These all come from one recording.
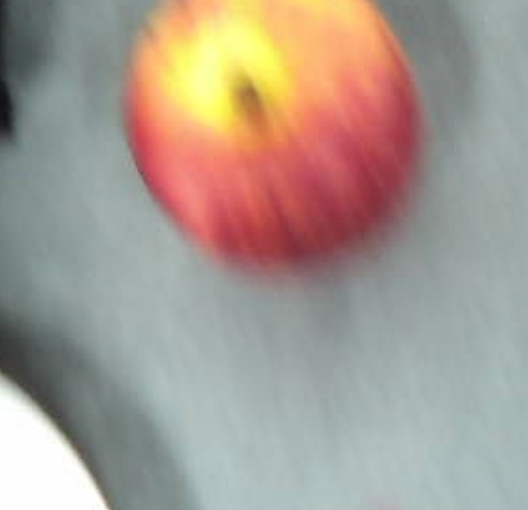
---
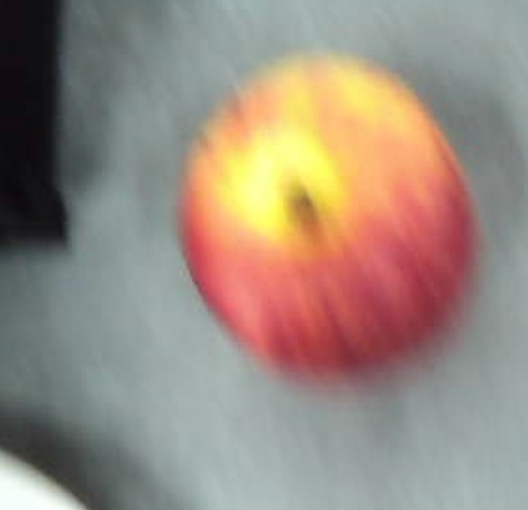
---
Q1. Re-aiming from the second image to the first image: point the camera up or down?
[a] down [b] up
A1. a

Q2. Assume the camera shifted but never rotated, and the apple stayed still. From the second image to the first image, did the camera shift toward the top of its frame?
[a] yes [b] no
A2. b

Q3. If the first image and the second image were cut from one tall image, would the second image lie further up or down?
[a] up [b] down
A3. a

